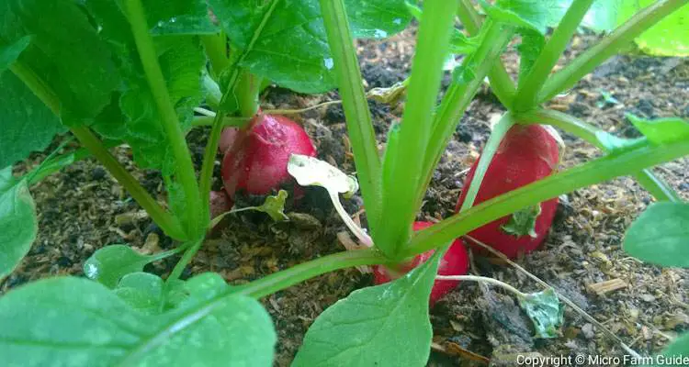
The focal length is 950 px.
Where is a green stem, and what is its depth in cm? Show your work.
Position in the image: (464, 95)
Opposite edges: (416, 200), (501, 26)
Apparent size = sqrt((501 - 416)^2 + (200 - 26)^2) = 194 px
Physical size ≈ 5.6 cm
Depth = focal length * physical size / apparent size = 950 * 5.6 / 194 = 27.4 cm
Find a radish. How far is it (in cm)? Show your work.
Position in the image: (512, 175)
Opposite edges: (503, 253), (531, 125)
Apparent size = sqrt((531 - 503)^2 + (253 - 125)^2) = 131 px
Physical size ≈ 4.0 cm
Depth = focal length * physical size / apparent size = 950 * 4.0 / 131 = 29.0 cm
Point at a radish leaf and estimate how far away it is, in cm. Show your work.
Position in the image: (114, 264)
Opposite edges: (84, 271), (152, 257)
Apparent size = sqrt((152 - 84)^2 + (271 - 257)^2) = 69 px
Physical size ≈ 2.0 cm
Depth = focal length * physical size / apparent size = 950 * 2.0 / 69 = 27.5 cm
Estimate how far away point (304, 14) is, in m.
0.28
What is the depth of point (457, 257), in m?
0.28
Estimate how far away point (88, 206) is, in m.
0.32
